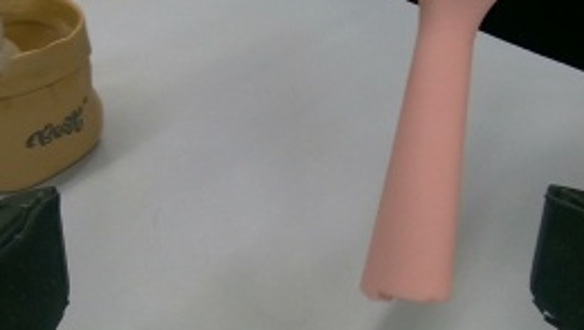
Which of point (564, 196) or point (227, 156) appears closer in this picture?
point (564, 196)

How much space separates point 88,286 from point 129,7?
27.9cm

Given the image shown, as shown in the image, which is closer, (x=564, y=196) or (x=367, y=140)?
(x=564, y=196)

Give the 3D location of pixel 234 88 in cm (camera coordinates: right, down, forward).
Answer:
(-4.2, -5.4, 34.6)

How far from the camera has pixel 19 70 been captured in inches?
8.17

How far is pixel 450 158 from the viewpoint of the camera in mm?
166

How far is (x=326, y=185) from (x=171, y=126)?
0.342 ft

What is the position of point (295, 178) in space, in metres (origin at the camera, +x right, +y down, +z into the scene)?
(0.001, 0.008, 0.289)

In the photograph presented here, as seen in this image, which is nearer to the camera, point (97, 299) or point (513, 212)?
point (97, 299)

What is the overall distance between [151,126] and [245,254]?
4.43 inches

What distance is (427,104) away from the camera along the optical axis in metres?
0.166

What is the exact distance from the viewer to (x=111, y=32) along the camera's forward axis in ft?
1.239

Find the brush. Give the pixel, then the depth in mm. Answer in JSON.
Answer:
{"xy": [425, 158], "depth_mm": 165}

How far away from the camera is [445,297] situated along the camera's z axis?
6.52 inches

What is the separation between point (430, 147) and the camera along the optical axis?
6.50 inches

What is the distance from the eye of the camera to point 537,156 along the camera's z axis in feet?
1.119

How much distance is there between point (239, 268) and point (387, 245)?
0.093 meters

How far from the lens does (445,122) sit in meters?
0.165
